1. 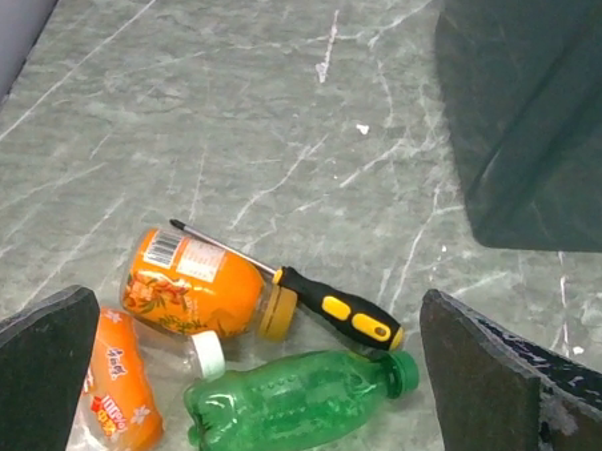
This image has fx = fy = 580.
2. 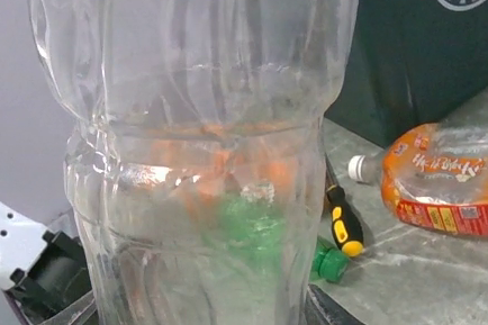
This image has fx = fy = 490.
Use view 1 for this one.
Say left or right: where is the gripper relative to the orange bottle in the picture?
right
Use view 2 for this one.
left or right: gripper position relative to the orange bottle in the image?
left
